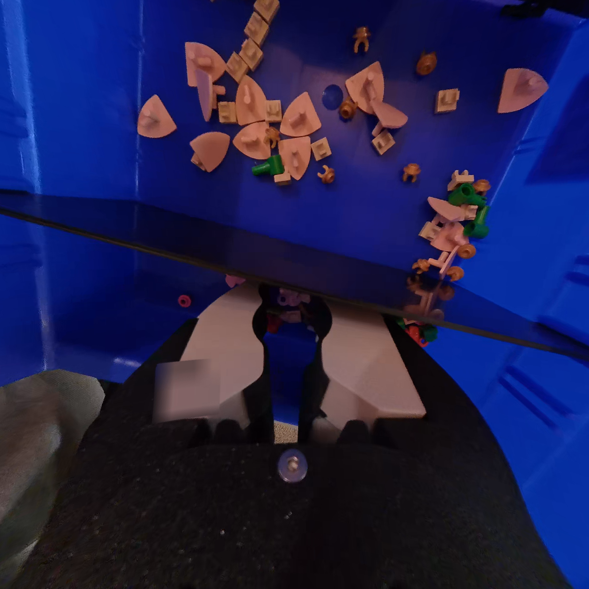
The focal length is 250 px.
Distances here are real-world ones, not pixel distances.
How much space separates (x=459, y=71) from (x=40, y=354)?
0.240 metres

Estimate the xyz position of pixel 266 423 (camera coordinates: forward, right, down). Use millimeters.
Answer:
(134, -15, 70)

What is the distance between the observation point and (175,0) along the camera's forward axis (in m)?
0.117

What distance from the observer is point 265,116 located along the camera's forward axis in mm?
126

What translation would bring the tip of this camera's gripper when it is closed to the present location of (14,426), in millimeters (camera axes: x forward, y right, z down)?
(86, -258, 133)

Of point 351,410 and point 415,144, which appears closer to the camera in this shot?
point 351,410

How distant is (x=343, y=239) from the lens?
14.7 centimetres

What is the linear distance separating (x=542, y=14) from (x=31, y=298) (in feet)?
0.831

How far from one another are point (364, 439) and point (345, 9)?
0.570ft

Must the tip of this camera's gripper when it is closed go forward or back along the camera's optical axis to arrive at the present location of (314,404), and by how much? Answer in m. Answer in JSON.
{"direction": "back", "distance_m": 0.020}

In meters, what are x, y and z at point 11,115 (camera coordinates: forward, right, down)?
(0.086, -0.099, -0.063)

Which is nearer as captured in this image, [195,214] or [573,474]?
[573,474]

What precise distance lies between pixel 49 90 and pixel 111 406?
0.120m

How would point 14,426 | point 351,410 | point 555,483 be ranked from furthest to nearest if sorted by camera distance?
point 14,426
point 555,483
point 351,410

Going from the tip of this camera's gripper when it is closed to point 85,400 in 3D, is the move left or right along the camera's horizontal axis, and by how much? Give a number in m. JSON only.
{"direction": "left", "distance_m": 0.223}

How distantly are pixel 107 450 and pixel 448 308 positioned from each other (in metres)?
0.110

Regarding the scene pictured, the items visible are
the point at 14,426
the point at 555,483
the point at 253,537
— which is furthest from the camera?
the point at 14,426

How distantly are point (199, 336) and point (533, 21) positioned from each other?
0.195 metres

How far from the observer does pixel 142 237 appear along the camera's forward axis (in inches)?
3.29

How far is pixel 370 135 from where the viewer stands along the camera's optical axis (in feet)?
0.423

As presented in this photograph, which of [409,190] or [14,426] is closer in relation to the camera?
[409,190]

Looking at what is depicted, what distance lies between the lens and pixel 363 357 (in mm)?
78

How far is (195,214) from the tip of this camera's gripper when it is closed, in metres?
0.070

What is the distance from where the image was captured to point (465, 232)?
136 mm

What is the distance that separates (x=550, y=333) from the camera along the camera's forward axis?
89 millimetres

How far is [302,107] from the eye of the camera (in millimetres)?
125

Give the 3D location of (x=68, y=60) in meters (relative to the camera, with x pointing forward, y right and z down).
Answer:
(0.098, -0.089, -0.093)
